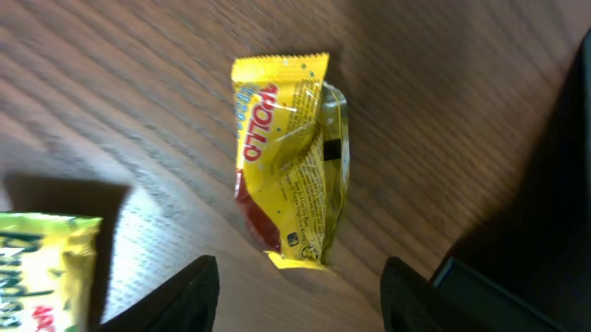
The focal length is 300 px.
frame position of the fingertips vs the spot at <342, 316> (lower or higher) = higher
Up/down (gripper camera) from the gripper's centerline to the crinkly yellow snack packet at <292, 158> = up
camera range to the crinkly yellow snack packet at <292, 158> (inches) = 5
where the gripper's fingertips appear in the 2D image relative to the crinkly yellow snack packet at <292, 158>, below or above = below
